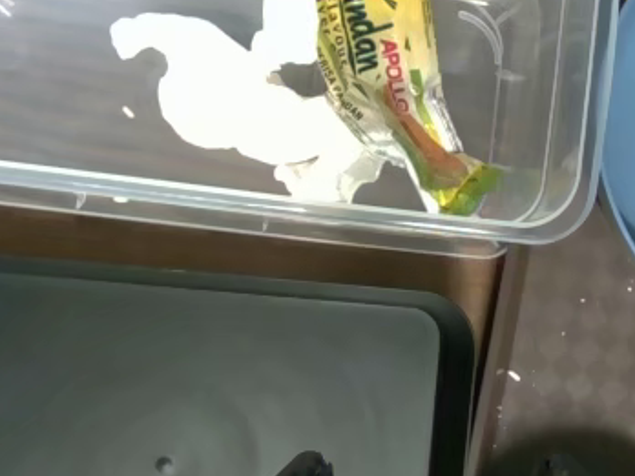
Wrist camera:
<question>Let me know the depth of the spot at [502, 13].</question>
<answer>Approx. 28.6 cm</answer>
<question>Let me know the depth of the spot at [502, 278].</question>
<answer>Approx. 28.0 cm</answer>
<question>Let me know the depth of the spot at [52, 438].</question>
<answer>Approx. 29.2 cm</answer>
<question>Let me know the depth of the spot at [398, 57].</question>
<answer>Approx. 25.0 cm</answer>
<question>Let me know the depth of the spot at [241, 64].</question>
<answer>Approx. 26.7 cm</answer>
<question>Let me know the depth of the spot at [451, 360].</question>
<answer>Approx. 27.7 cm</answer>
